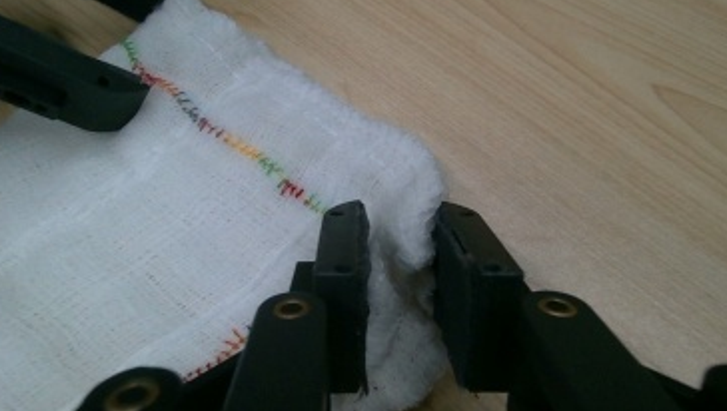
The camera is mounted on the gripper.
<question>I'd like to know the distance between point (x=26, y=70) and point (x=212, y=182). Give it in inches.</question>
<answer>2.4 in</answer>
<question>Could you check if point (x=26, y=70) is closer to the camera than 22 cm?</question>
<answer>yes</answer>
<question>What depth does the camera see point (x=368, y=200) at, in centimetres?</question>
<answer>9.8 cm</answer>
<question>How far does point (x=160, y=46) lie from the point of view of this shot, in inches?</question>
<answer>4.8 in</answer>
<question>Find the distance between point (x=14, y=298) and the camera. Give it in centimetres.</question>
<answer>9.1 cm</answer>
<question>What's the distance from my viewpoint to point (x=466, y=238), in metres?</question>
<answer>0.080 m</answer>
